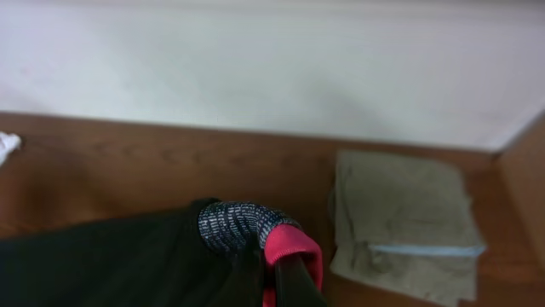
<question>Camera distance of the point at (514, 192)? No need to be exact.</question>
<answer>It's about 65 centimeters away.</answer>
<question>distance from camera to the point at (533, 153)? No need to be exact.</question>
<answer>Roughly 62 centimeters from the viewpoint.</answer>
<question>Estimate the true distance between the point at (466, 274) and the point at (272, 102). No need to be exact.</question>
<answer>About 55 centimeters, straight-line.</answer>
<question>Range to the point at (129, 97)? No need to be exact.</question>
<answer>Approximately 75 centimeters.</answer>
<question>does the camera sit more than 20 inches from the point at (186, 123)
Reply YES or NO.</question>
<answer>YES</answer>
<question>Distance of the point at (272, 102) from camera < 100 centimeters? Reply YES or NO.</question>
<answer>YES</answer>
